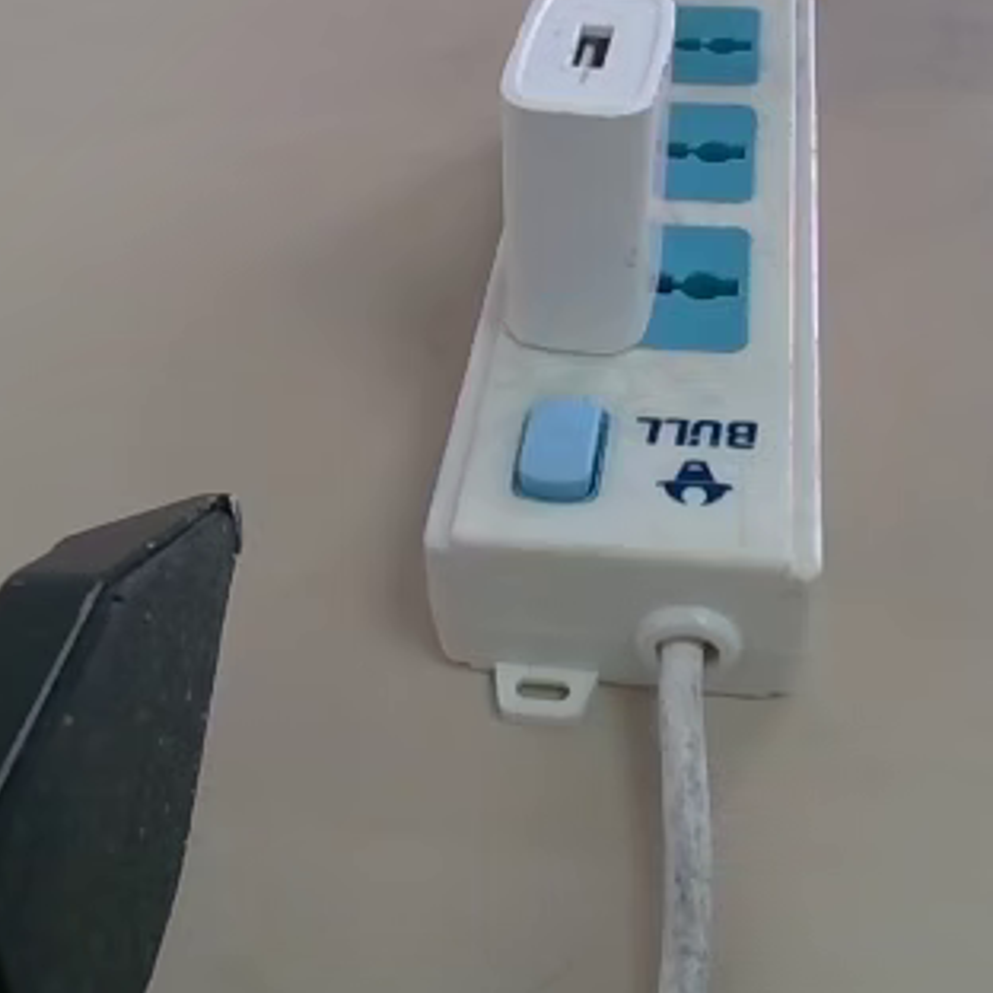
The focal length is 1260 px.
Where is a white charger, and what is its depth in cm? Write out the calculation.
Location: (590, 65)
Opposite edges: (504, 162), (659, 173)
Size in the image = √((659 - 504)² + (173 - 162)²) = 155 px
Physical size ≈ 2.2 cm
Distance from the camera = focal length × physical size / size in the image = 1260 × 2.2 / 155 = 17.9 cm
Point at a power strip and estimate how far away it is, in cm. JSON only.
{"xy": [568, 564], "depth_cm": 17.6}
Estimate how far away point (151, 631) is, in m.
0.081
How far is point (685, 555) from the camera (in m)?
0.173
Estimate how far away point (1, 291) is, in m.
0.259
